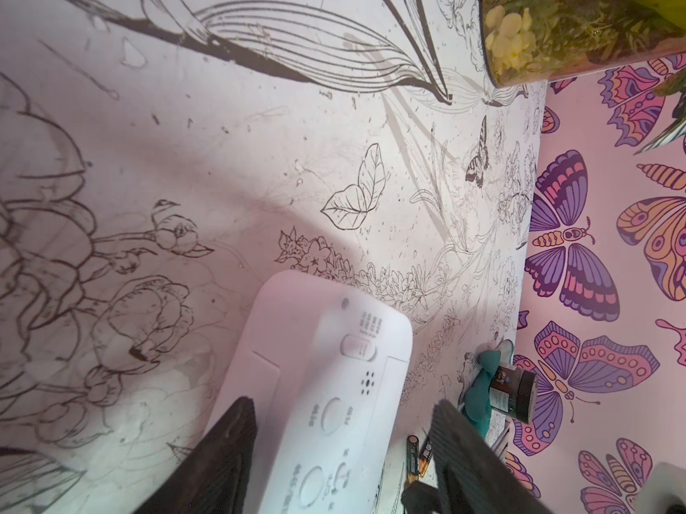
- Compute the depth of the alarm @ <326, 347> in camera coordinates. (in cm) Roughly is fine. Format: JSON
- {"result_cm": 10}
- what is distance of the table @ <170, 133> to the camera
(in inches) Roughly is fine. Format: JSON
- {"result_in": 4}
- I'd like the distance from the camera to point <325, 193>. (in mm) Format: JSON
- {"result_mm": 159}
